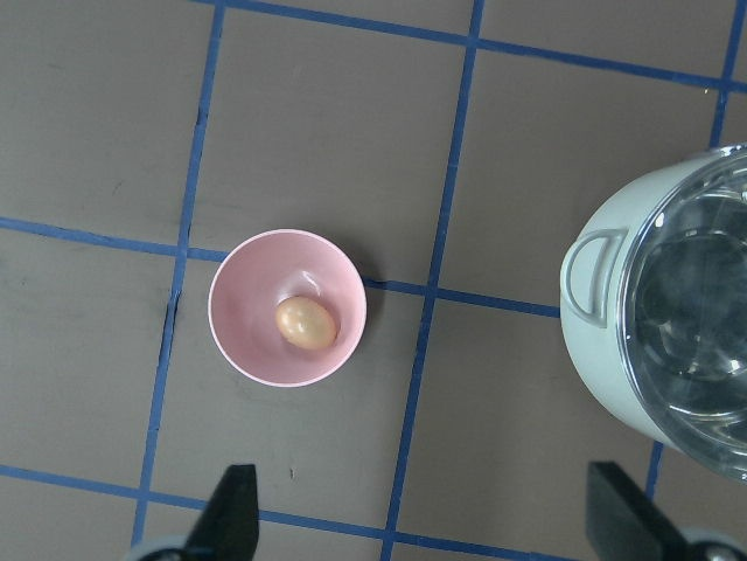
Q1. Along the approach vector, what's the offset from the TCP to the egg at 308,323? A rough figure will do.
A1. 32 centimetres

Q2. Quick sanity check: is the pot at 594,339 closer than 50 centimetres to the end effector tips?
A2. yes

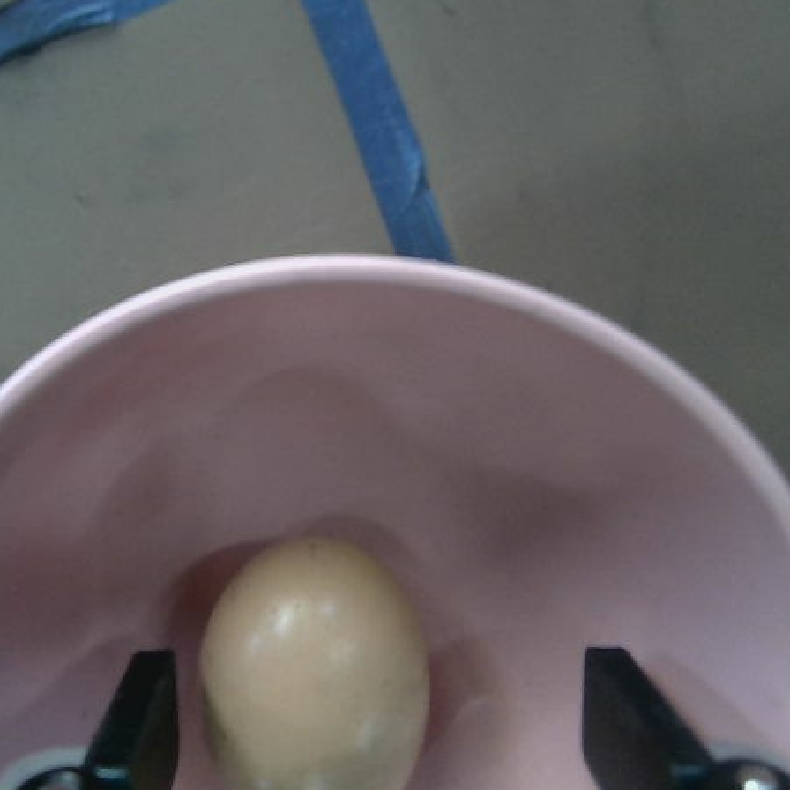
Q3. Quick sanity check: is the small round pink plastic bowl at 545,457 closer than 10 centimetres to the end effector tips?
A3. yes

